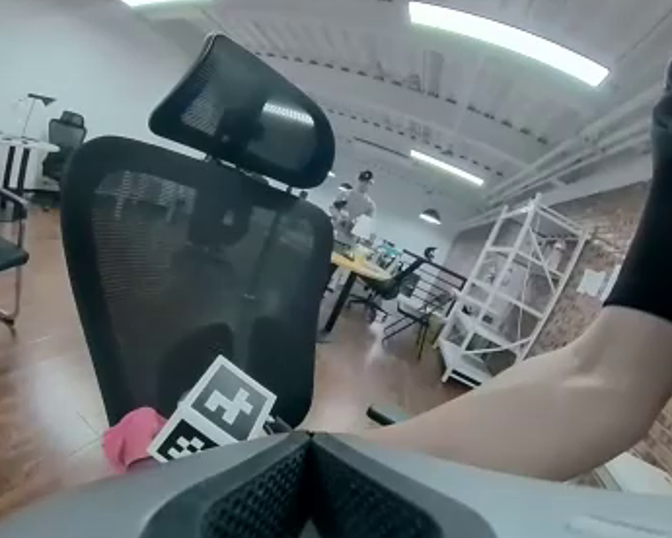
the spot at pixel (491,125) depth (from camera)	3.31 m
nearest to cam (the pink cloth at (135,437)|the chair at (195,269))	the pink cloth
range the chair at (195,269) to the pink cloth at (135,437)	0.23 m
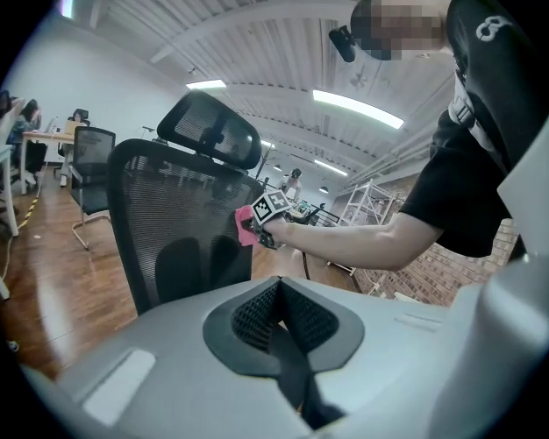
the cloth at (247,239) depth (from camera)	0.47 m
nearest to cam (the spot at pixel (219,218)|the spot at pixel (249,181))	the spot at pixel (219,218)
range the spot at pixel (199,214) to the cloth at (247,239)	0.19 m
